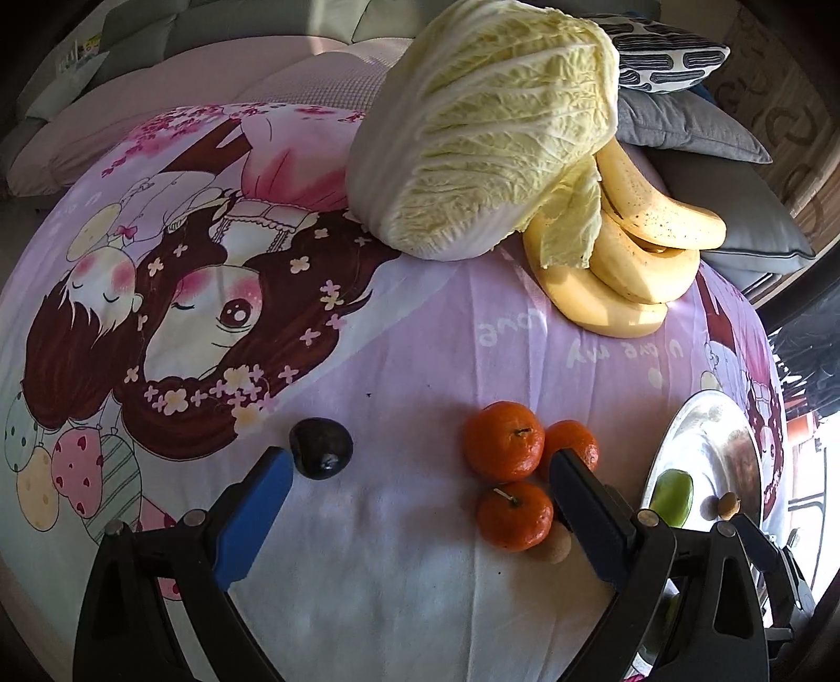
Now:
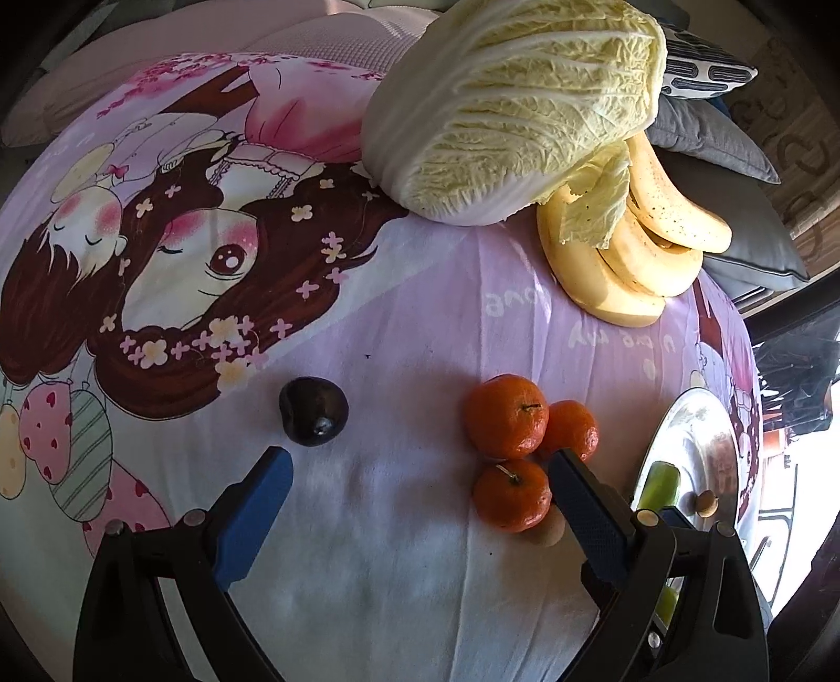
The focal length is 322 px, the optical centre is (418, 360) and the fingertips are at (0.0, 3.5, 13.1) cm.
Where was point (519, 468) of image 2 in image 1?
[517, 490]
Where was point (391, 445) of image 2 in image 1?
[396, 476]
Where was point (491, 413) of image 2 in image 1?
[486, 440]
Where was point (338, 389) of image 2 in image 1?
[342, 427]
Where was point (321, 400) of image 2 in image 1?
[325, 437]
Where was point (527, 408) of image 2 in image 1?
[520, 433]
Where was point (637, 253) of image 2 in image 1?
[625, 264]
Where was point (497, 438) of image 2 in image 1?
[495, 463]
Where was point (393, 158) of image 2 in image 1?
[376, 205]
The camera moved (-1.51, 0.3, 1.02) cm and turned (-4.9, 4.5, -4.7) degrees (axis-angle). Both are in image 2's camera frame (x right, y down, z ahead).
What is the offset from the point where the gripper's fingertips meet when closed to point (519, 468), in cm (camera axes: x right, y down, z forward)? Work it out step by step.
In image 1: (517, 490)
Lens distortion: small
With the camera's turn undone = (517, 490) rotated by (4.9, -4.5, 4.7) degrees = (478, 463)
Parallax in x = 478 − 519 = -41 px
Pixels from centre = 478 − 418 = 60 px
Depth = (focal length × move right − pixels from centre × move ahead) / parallax = (322 × (-1.51) − 60 × 1.02) / (-41) = (-486.22 − 61.2) / (-41) = -547.42 / (-41) = 13.4 cm
Right of the camera ≈ 4.5 cm
Down from the camera ≈ 4.8 cm
From the fingertips = (right, down, depth) − fingertips = (4.5, 4.8, 13.4) − (0.0, 3.5, 13.1) = (4.5, 1.3, 0.3) cm
Is that point where the fingertips would close? maybe
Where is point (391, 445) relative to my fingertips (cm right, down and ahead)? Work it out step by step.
In image 1: (396, 476)
Lens distortion: small
With the camera's turn undone = (396, 476) rotated by (4.9, -4.5, 4.7) degrees = (363, 444)
Parallax in x = 363 − 391 = -28 px
Pixels from centre = 363 − 418 = -55 px
Depth = (focal length × move right − pixels from centre × move ahead) / parallax = (322 × (-1.51) − (-55) × 1.02) / (-28) = (-486.22 − (-56.1)) / (-28) = -430.12 / (-28) = 15.4 cm
Right of the camera = (x − centre x) × depth / focal length = (391 − 418) × 15.4 / 322 = -1.3 cm
Down from the camera = (y − centre y) × depth / focal length = (445 − 360) × 15.4 / 322 = 4.1 cm
From the fingertips = (right, down, depth) − fingertips = (-1.3, 4.1, 15.4) − (0.0, 3.5, 13.1) = (-1.3, 0.6, 2.3) cm
Is that point where the fingertips would close? no
